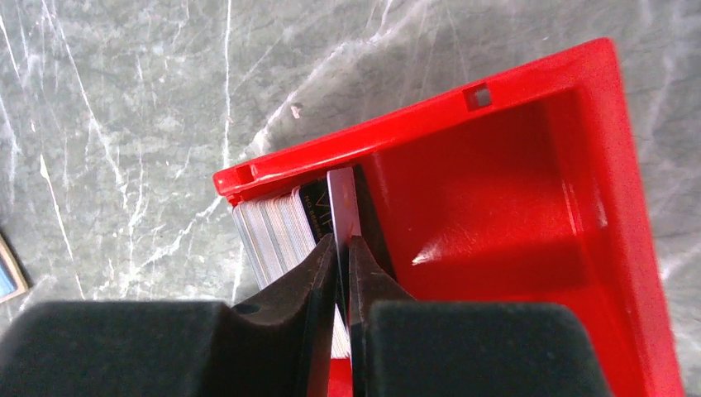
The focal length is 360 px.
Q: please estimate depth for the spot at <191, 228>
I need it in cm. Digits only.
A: 26.8
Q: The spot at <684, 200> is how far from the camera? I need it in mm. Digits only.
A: 157
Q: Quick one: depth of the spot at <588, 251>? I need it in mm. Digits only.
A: 172
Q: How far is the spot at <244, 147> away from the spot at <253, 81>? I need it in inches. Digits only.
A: 1.7
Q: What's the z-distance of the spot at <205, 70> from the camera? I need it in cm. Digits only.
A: 22.9
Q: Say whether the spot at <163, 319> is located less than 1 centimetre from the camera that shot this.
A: No.
